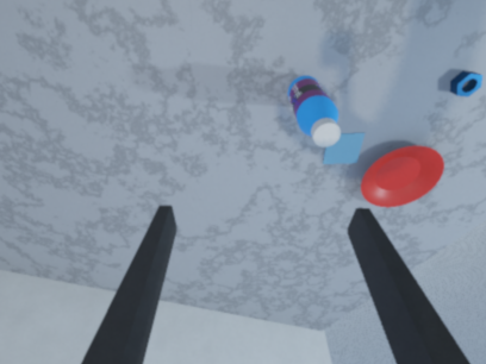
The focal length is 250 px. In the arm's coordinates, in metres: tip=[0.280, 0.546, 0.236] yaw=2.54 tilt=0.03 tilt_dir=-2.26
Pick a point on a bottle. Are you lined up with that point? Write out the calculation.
Bottle: at (315, 111)
Going straight down, the gripper lands at: (250, 54)
Gap right in the image ≈ 0.075 m
Gap up in the image ≈ -0.036 m
Image right, in the arm's axes = (cos(yaw), sin(yaw)) = (cos(2.54), sin(2.54)) = (-0.824, 0.566)
Image up, in the arm's axes = (-sin(yaw), cos(yaw)) = (-0.566, -0.824)
Move = gap right * image right + gap up * image up = 0.075 * (-0.824, 0.566) + (-0.036) * (-0.566, -0.824) = (-0.041, 0.072) m
Goal = tip + move = (0.280, 0.546) + (-0.041, 0.072) = (0.239, 0.618) m
Length of the move = sqrt((-0.041)^2 + 0.072^2) = 0.083 m
Lined up (within 0.02 m)? 0.083 >= 0.02, so no
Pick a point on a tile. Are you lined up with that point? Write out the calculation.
Tile: at (344, 149)
Going straight down, the gripper lands at: (250, 54)
Gap right in the image ≈ 0.174 m
Gap up in the image ≈ -0.152 m
Image right, in the arm's axes = (cos(yaw), sin(yaw)) = (cos(2.54), sin(2.54)) = (-0.824, 0.566)
Image up, in the arm's axes = (-sin(yaw), cos(yaw)) = (-0.566, -0.824)
Move = gap right * image right + gap up * image up = 0.174 * (-0.824, 0.566) + (-0.152) * (-0.566, -0.824) = (-0.057, 0.224) m
Goal = tip + move = (0.280, 0.546) + (-0.057, 0.224) = (0.223, 0.770) m
Length of the move = sqrt((-0.057)^2 + 0.224^2) = 0.231 m
Lined up (within 0.02 m)? 0.231 >= 0.02, so no
